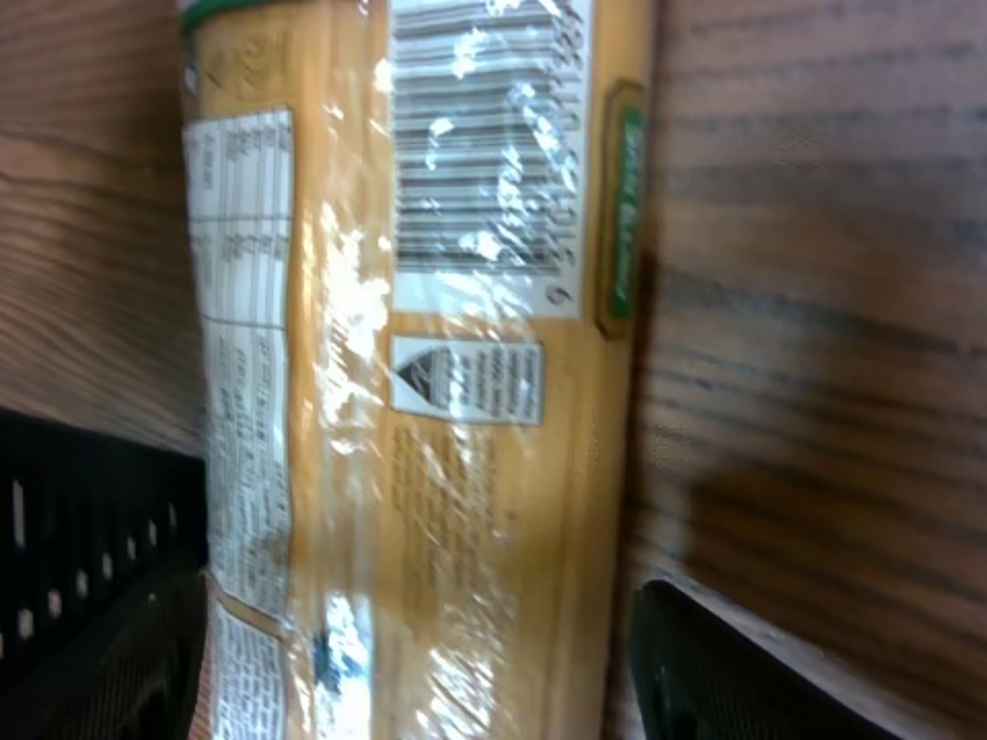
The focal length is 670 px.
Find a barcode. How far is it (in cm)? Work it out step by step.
Position in the image: (490, 99)
Endpoints: (395, 151), (582, 151)
Span in pixels = 582 - 395 = 187 px
Actual span: about 2.5 cm
Depth = focal length * actual span / span in pixels = 670 * 2.5 / 187 = 9.0 cm
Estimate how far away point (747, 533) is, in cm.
10.0
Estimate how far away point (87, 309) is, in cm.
18.7
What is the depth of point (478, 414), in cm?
9.1
